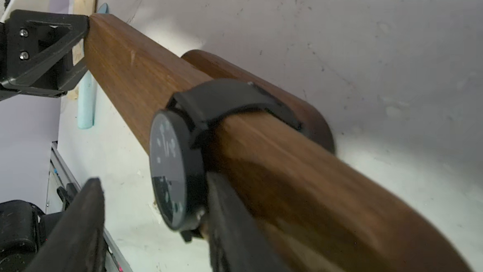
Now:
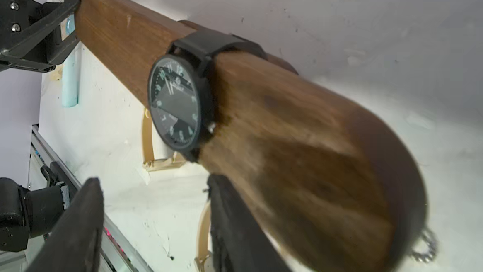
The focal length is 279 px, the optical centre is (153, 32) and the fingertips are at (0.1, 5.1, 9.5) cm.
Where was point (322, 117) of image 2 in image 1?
[357, 229]
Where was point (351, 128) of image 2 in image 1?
[399, 253]
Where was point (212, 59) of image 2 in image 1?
[211, 128]
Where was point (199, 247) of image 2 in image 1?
out of view
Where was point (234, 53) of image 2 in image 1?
[246, 115]
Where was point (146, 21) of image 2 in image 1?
[150, 61]
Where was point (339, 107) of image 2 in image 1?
[380, 212]
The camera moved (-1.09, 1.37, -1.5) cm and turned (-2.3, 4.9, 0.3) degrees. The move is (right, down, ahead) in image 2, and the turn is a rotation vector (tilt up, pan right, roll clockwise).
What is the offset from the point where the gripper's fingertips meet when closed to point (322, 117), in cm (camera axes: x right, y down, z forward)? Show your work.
In image 1: (357, 229)
Lens distortion: small
Corrected for the turn = (357, 229) rotated by (2.3, -4.9, -0.3) degrees = (319, 202)
Shift in y = 202 - 117 = 85 px
Pixels from centre = 202 - 32 = 170 px
Depth = (focal length * move down - pixels from centre * move ahead) / shift = (279 * 1.37 - 170 * (-1.5)) / 85 = (382.23 - (-255)) / 85 = 637.23 / 85 = 7.5 cm
Right of the camera ≈ 4.5 cm
Down from the camera ≈ 2.1 cm
Offset = (right, down, depth) - fingertips = (4.5, 2.1, 7.5) - (0.1, 5.1, 9.5) = (4.4, -3.0, -2.0) cm
Would closing now pinch that exact spot? no
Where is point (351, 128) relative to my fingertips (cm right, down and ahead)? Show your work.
In image 1: (399, 253)
Lens distortion: small
Corrected for the turn = (399, 253) rotated by (2.3, -4.9, -0.3) degrees = (354, 221)
Shift in y = 221 - 128 = 93 px
Pixels from centre = 221 - 32 = 189 px
Depth = (focal length * move down - pixels from centre * move ahead) / shift = (279 * 1.37 - 189 * (-1.5)) / 93 = (382.23 - (-283.5)) / 93 = 665.73 / 93 = 7.2 cm
Right of the camera ≈ 5.1 cm
Down from the camera ≈ 2.3 cm
Offset = (right, down, depth) - fingertips = (5.1, 2.3, 7.2) - (0.1, 5.1, 9.5) = (5.0, -2.8, -2.3) cm
Would closing now pinch that exact spot? no
